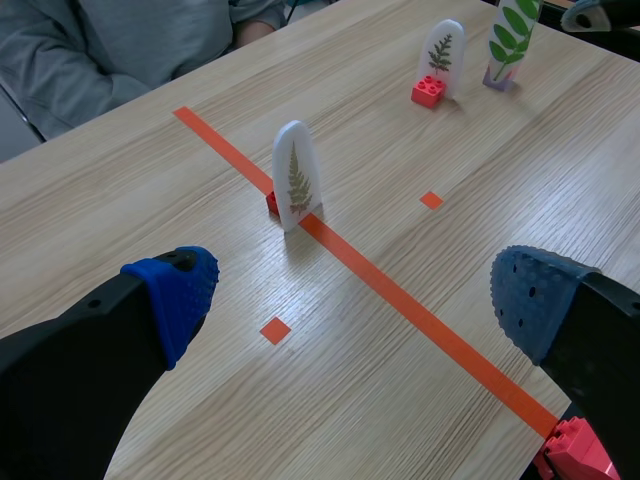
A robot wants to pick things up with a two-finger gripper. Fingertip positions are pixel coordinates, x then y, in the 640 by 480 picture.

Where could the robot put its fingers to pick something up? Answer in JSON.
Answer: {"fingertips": [[262, 170], [318, 139]]}

